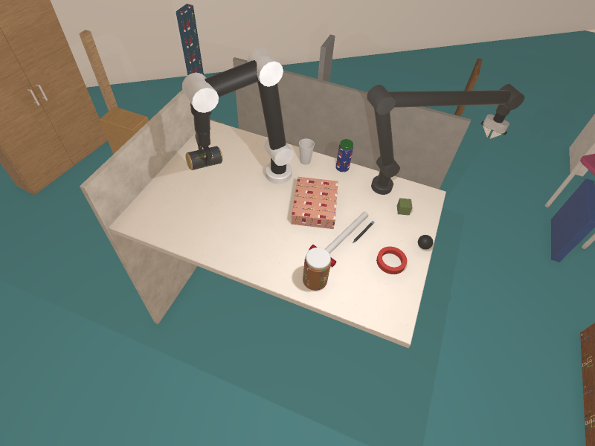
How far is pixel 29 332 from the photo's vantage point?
2.140 m

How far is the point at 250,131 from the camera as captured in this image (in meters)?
2.390

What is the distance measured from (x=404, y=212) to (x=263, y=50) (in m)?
0.828

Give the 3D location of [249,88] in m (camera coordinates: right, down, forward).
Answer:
(-0.261, -0.729, 2.162)

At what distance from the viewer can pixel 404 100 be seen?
1.352 metres

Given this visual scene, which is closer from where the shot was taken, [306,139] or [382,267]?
[382,267]

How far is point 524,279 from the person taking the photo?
8.169ft

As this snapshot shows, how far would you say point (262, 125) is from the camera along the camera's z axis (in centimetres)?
232.1

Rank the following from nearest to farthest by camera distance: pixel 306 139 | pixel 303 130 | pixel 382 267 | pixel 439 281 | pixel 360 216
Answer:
pixel 382 267 → pixel 360 216 → pixel 306 139 → pixel 303 130 → pixel 439 281

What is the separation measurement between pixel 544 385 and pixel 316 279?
62.40 inches

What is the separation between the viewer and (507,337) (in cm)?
224.3

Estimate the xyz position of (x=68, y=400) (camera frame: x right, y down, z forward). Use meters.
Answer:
(-1.118, 0.865, 1.939)

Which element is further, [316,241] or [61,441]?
[61,441]

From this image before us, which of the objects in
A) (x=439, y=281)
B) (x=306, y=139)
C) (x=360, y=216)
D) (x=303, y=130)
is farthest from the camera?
(x=439, y=281)

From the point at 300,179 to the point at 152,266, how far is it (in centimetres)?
86.8

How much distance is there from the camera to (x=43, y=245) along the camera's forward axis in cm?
249.0

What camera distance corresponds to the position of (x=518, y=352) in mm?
2192

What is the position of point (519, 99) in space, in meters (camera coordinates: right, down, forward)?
(0.854, -0.476, 1.530)

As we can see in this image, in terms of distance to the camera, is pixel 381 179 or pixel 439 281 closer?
pixel 381 179

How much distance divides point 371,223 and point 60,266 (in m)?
1.925

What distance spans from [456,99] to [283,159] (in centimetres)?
68.4

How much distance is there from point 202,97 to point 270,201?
1.784ft

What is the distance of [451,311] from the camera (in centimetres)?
232.9
